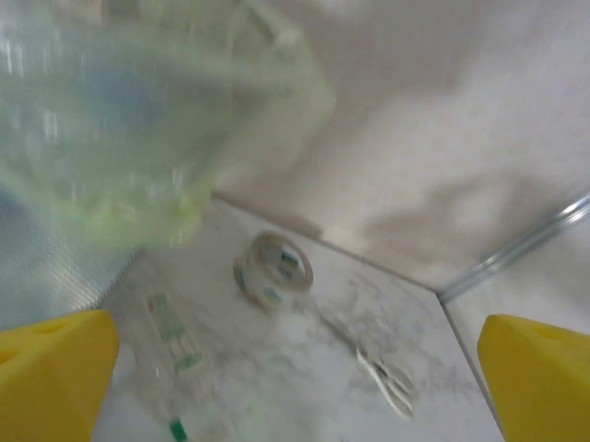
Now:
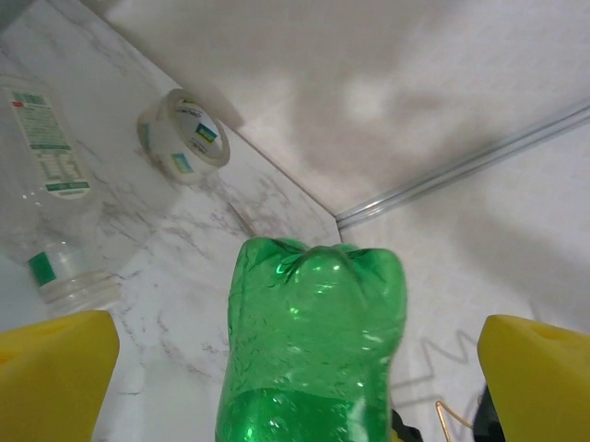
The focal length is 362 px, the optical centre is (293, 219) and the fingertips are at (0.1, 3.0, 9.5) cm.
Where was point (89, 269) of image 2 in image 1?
[212, 424]
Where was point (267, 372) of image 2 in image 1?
out of view
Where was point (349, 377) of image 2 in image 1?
out of view
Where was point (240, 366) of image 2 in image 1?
out of view
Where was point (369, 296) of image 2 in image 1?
out of view
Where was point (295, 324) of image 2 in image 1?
out of view
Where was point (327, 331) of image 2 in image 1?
out of view
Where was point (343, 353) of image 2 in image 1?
out of view
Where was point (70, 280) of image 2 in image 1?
[198, 438]
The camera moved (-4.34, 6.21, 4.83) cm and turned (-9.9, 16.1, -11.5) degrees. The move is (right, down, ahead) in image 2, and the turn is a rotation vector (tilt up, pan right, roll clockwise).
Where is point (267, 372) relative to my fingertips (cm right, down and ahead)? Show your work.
Match in image 1: out of view, so can't triangulate
Depth ≈ 12.7 cm
Right of the camera = (x - centre x) * depth / focal length = (267 - 293) * 12.7 / 362 = -0.9 cm
Down from the camera = (y - centre y) * depth / focal length = (372 - 219) * 12.7 / 362 = 5.4 cm
Offset = (right, down, depth) - fingertips = (-0.9, 5.4, 12.7) - (0.1, 3.0, 9.5) = (-1.0, 2.4, 3.2) cm
Between the fingers? no
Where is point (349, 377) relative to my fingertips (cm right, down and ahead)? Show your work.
Match in image 1: out of view, so can't triangulate
Depth ≈ 12.6 cm
Right of the camera = (x - centre x) * depth / focal length = (349 - 293) * 12.6 / 362 = 1.9 cm
Down from the camera = (y - centre y) * depth / focal length = (377 - 219) * 12.6 / 362 = 5.5 cm
Offset = (right, down, depth) - fingertips = (1.9, 5.5, 12.6) - (0.1, 3.0, 9.5) = (1.8, 2.5, 3.1) cm
Between the fingers? no
